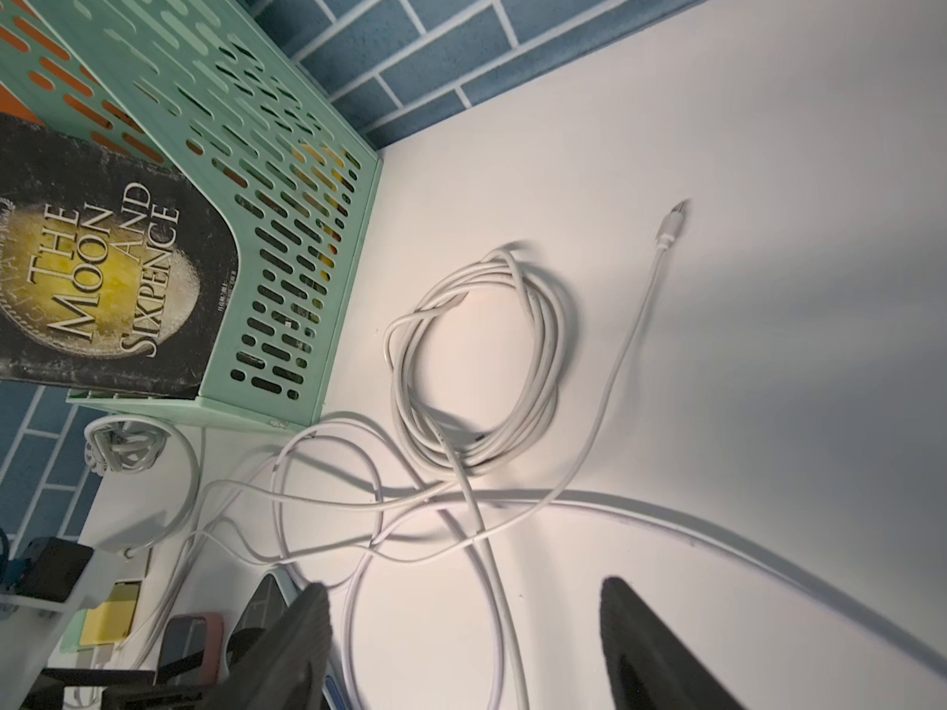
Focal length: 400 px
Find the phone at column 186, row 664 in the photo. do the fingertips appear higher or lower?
In the photo, the fingertips appear higher than the phone at column 186, row 664.
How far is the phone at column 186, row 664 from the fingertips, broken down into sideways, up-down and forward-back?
18.4 cm left, 20.5 cm down and 9.4 cm forward, gripper frame.
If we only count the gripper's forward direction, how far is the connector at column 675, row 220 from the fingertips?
Still 16.2 cm.
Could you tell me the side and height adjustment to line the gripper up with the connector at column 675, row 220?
The move is 11.8 cm right and 5.7 cm up.
